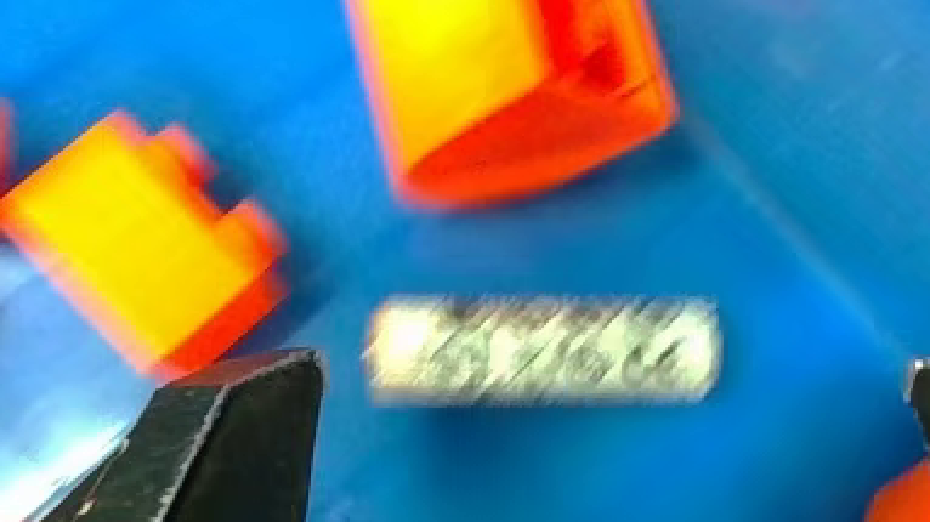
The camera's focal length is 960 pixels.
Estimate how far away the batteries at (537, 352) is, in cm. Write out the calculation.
Physical size ≈ 5.1 cm
Edge pixels: (365, 352), (722, 352)
Size in the image = 722 − 365 = 357 px
Distance = focal length × physical size ÷ size in the image = 960 × 5.1 ÷ 357 = 13.7 cm
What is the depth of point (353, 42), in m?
0.149
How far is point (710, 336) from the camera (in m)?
0.140
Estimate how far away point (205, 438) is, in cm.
7.0
